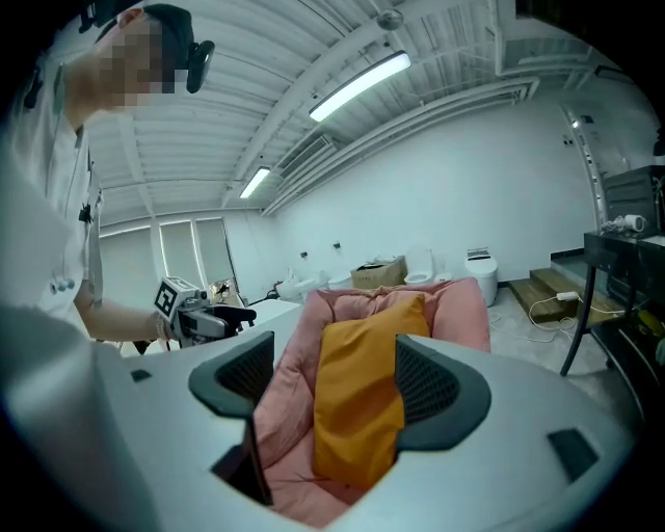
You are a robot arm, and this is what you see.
The seat at pixel (x=287, y=383) is how far from the camera (m)? Round it. Return JSON.
=> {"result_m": 0.5}
How far is the pillow at pixel (x=357, y=405) from me, looking through this camera (m)? Round it. Return JSON.
=> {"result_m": 0.3}
Find the distance between the point at (x=249, y=314) and the camera. Report lengths in m. Round it. Return JSON.
=> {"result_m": 0.3}
What's the distance from my viewpoint to the cardboard box at pixel (x=375, y=273) (m)? Round it. Return JSON.
=> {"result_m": 2.0}
Distance between the cardboard box at pixel (x=375, y=273) and the seat at pixel (x=287, y=383) please
Report lengths in m. Round it. Return JSON.
=> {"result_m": 1.7}
Tell me which of the point at (x=328, y=253) and the point at (x=384, y=240) is more distant from the lens. Return JSON.
=> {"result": "point at (x=328, y=253)"}
